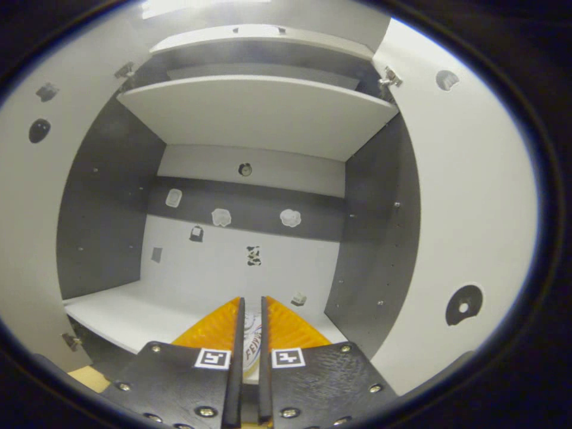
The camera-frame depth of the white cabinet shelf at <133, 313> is 209 mm.
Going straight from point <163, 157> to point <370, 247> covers 554 mm.
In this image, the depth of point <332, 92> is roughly 239 mm.
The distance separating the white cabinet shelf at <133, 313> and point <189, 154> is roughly 448 mm.
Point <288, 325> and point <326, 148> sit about 430 mm from each other.
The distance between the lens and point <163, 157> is 420 mm.
